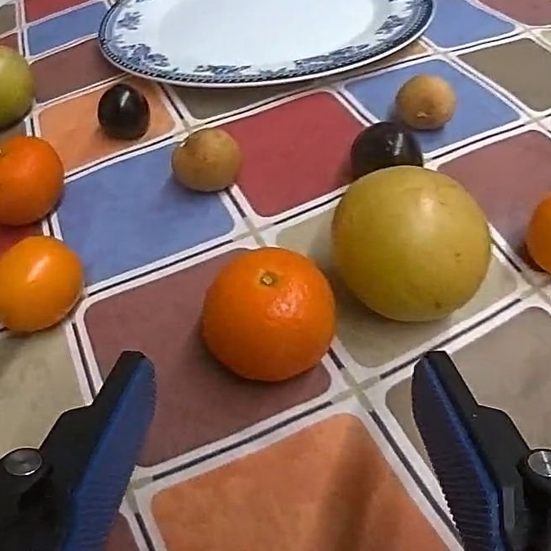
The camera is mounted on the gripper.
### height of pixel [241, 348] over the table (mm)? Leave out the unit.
22

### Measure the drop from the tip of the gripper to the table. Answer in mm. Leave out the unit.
30

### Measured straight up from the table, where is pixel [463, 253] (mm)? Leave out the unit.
36

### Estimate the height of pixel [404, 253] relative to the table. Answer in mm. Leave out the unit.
37

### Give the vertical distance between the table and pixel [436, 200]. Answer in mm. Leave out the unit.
44

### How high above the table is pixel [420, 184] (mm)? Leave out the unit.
45

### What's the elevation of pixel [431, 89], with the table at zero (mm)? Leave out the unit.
22

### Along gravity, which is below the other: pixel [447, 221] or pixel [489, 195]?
pixel [489, 195]

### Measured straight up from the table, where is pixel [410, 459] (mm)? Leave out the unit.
0

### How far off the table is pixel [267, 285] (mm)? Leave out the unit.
33

